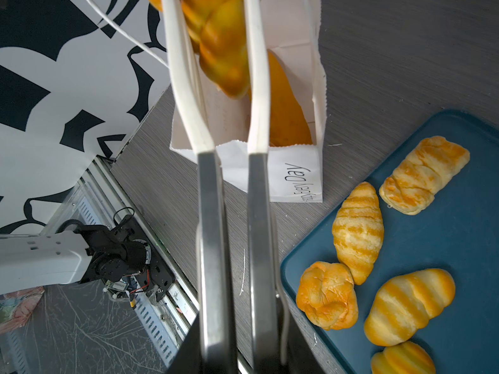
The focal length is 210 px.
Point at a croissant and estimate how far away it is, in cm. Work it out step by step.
Location: (415, 295)
Edge pixels: (365, 334), (447, 272)
Size in pixels = sqrt((447 - 365)^2 + (334 - 272)^2) = 103 px
Actual size ≈ 13.2 cm
Distance = focal length * actual size / size in pixels = 210 * 13.2 / 103 = 26.9 cm
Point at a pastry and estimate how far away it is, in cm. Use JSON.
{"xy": [358, 230], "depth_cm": 30.1}
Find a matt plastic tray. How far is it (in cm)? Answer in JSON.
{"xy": [487, 232], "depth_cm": 28.8}
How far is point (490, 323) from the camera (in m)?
0.272
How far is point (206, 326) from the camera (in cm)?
6.2
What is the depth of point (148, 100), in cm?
61.7
